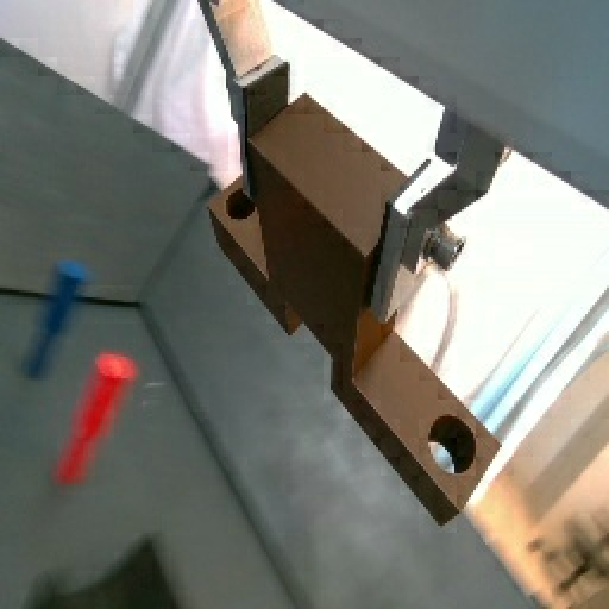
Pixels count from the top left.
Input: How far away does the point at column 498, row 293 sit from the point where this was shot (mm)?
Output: About 501 mm.
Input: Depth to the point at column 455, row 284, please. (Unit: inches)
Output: About 20.8 in.
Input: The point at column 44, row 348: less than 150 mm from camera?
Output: Nope.
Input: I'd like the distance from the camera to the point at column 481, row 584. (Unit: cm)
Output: About 41.1 cm.
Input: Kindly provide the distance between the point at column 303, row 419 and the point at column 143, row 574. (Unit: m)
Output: About 0.239 m.
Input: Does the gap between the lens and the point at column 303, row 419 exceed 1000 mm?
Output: Nope.
